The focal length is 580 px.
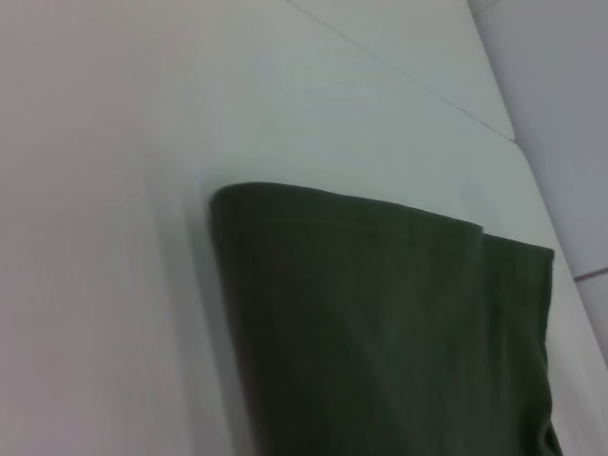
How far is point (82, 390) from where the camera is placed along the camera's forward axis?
0.173 m

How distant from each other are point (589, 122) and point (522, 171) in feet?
0.328

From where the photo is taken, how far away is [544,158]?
0.727 m

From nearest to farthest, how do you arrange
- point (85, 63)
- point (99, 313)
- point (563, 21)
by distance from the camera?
point (99, 313)
point (85, 63)
point (563, 21)

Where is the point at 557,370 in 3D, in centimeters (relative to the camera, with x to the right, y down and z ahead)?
(22.9, 12.3, 51.6)

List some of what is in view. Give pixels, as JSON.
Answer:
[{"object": "shirt", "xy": [380, 332]}]

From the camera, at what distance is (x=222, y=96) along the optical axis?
0.283m

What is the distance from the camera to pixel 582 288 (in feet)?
2.254

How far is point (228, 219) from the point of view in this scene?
0.247 m

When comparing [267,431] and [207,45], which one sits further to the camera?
[207,45]

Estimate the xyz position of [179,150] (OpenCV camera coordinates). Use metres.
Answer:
(-0.050, -0.034, 0.244)

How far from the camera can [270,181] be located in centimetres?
28.6

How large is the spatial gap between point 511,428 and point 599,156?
0.437 meters

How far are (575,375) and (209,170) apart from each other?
0.456 m

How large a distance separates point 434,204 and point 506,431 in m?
0.168

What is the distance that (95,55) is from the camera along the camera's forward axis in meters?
0.228

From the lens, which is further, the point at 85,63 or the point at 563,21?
the point at 563,21

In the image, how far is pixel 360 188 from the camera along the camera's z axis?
356mm
